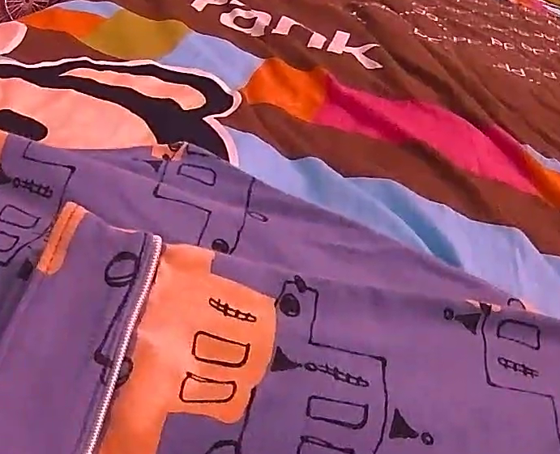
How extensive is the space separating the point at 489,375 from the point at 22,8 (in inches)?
37.69

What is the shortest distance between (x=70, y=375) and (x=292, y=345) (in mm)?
70

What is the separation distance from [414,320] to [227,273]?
0.07 meters

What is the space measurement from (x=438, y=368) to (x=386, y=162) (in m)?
0.16

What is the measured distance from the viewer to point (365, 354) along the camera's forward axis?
0.627 ft

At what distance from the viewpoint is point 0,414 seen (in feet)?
0.46

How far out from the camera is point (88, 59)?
367 mm

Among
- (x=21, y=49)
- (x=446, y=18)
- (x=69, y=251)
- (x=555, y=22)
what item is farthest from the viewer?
(x=555, y=22)

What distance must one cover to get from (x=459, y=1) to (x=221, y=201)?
79.5 centimetres

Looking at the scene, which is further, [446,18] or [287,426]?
[446,18]

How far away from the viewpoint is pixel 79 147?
266 mm

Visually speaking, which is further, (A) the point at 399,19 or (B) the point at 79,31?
(A) the point at 399,19

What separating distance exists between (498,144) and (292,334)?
26.9 centimetres

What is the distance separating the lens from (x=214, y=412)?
0.523ft

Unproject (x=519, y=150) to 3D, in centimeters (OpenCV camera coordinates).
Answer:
(15.9, -5.5, 38.6)

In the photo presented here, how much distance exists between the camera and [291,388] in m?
0.17

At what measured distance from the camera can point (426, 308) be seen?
0.22 metres

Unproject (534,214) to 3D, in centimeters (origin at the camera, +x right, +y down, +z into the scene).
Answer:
(14.0, -1.0, 31.6)

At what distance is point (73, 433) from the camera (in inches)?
5.55

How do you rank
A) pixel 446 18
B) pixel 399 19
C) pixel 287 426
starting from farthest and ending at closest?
pixel 446 18 > pixel 399 19 > pixel 287 426

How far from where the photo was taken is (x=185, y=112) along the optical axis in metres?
0.33

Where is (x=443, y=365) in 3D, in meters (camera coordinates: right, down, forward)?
(0.054, 0.045, 0.193)

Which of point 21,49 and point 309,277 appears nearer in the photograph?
point 309,277
